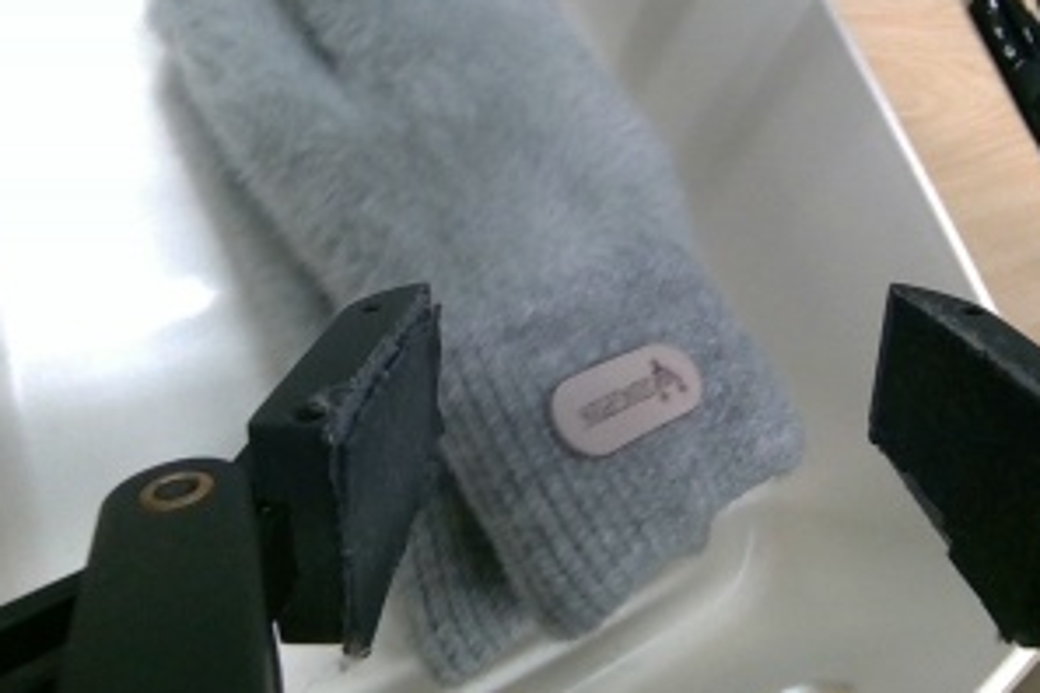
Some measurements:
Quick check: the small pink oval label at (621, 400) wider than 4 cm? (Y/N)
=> N
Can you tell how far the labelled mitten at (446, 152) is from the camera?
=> ~15.8 cm
